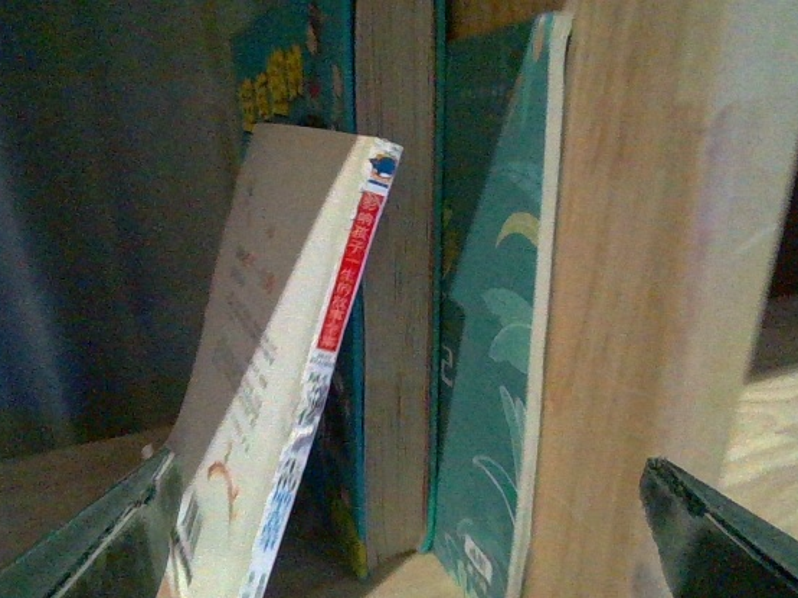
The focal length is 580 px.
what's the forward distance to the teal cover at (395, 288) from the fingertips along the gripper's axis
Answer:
4.9 inches.
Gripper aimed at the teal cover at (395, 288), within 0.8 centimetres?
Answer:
No.
